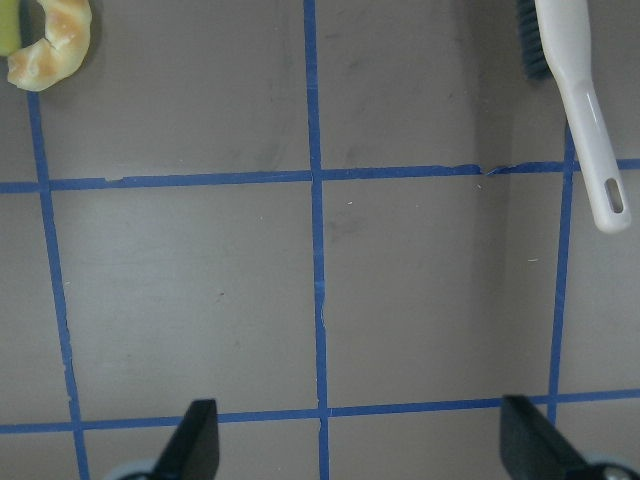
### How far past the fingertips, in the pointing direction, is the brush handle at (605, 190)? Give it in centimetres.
20.4 cm

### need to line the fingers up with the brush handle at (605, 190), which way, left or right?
Right

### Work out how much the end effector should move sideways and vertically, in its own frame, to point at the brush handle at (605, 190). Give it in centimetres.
20.7 cm right and 7.8 cm up

